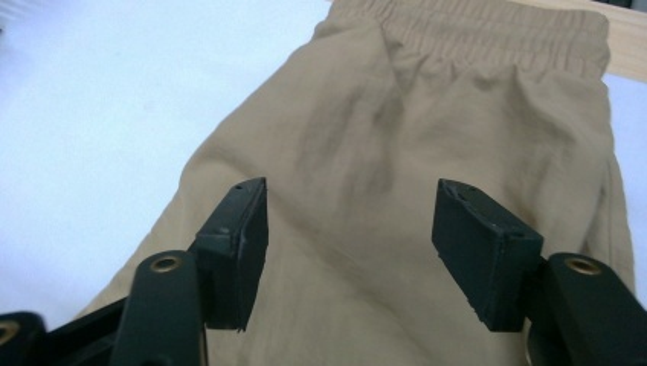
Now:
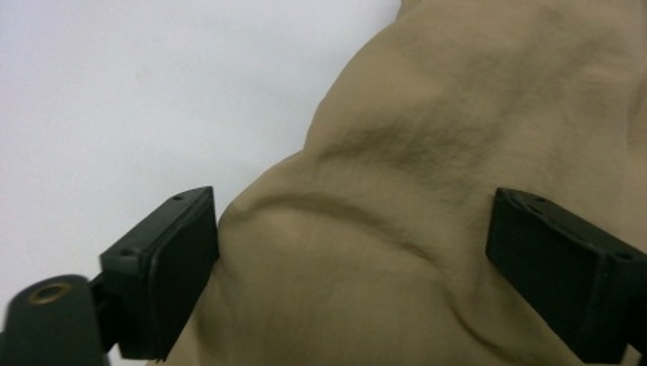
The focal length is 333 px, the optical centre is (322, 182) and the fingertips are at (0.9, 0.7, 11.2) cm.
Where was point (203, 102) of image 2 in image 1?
[184, 125]
